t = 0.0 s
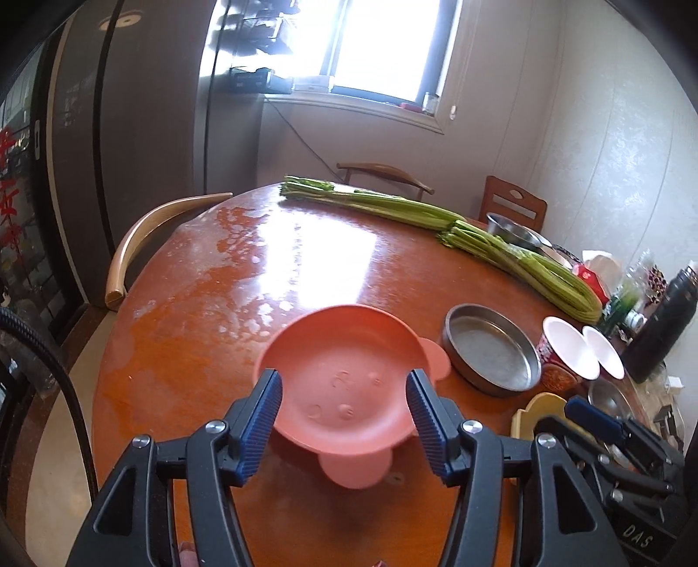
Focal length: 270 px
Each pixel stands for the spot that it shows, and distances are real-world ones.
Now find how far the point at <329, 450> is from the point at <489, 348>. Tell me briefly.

About 0.242 metres.

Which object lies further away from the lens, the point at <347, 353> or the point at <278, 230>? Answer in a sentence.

The point at <278, 230> sits farther back.

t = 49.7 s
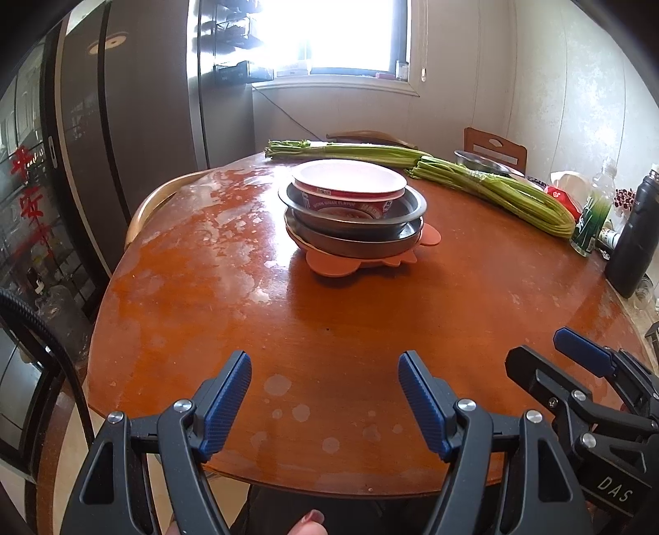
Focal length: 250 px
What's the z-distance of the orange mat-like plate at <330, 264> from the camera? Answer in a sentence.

It's 0.214 metres away.

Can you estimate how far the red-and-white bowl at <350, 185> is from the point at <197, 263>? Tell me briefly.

0.183 metres

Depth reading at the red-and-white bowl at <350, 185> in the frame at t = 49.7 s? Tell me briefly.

Roughly 0.200 metres.

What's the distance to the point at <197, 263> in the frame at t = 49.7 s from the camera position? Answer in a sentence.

The camera is 0.254 metres from the point at <197, 263> in the frame at t = 49.7 s.

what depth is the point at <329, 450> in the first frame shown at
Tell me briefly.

Around 0.152 metres.

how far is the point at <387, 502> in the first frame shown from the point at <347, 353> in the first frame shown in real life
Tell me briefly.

Just about 0.137 metres.

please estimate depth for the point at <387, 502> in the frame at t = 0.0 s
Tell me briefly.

Looks like 0.151 metres.

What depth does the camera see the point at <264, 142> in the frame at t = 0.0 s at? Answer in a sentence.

I'd say 1.135 metres.

